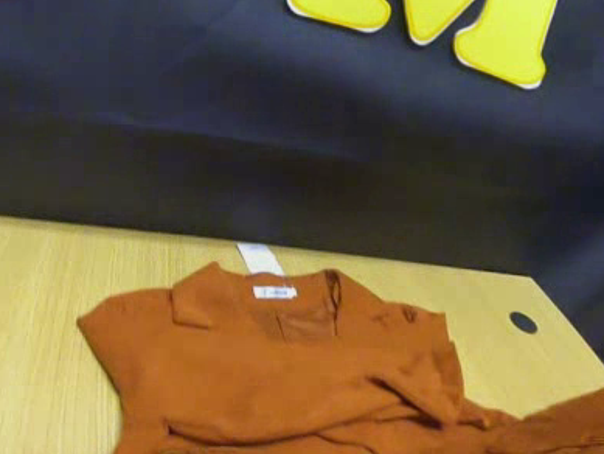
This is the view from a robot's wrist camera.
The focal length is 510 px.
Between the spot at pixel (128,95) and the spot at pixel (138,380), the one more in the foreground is the spot at pixel (138,380).
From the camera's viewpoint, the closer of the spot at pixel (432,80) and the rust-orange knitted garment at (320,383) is the rust-orange knitted garment at (320,383).
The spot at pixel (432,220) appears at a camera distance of 27 inches.
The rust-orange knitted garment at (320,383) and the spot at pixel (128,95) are 15 inches apart.
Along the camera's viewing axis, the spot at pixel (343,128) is 22 inches out.
